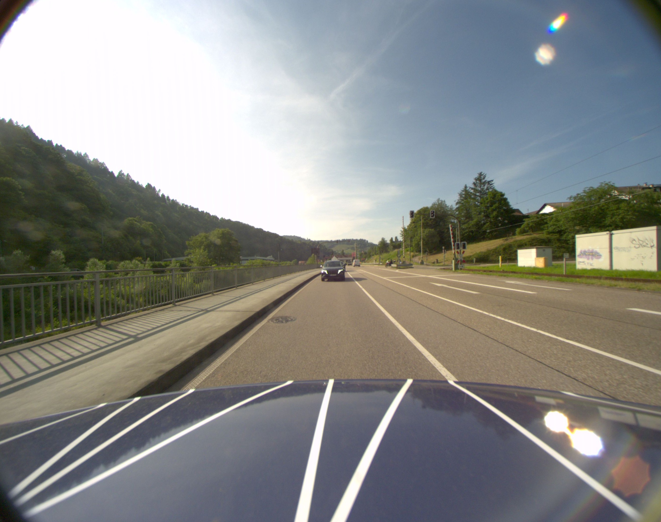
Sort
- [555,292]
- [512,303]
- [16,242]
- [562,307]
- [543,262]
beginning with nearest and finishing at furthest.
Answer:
[562,307]
[512,303]
[555,292]
[543,262]
[16,242]

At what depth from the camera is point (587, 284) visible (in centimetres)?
1054

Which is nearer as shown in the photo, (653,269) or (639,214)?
(653,269)

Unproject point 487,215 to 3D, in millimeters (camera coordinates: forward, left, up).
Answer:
(67368, -45304, 13910)

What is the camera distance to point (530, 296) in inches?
369

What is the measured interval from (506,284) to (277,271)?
16432mm

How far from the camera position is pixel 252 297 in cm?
1000

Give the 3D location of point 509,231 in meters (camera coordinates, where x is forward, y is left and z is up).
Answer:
(65.72, -50.41, 9.20)

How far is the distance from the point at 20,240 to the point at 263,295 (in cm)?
8681

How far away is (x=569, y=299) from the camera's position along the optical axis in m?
8.33

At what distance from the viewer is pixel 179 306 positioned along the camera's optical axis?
7.98m

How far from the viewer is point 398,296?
10686mm

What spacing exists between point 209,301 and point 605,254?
27538 millimetres

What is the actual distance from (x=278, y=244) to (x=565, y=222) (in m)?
60.9

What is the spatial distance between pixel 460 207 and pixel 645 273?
2657 inches

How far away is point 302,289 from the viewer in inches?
559

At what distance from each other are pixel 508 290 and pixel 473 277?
7.54 meters

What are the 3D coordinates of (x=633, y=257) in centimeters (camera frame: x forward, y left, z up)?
(1632, -2119, 43)

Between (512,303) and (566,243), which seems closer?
(512,303)

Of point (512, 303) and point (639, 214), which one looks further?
point (639, 214)

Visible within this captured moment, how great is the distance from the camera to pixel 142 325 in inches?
225

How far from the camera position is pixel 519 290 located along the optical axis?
10907mm

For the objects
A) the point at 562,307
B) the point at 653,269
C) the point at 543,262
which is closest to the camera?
the point at 562,307
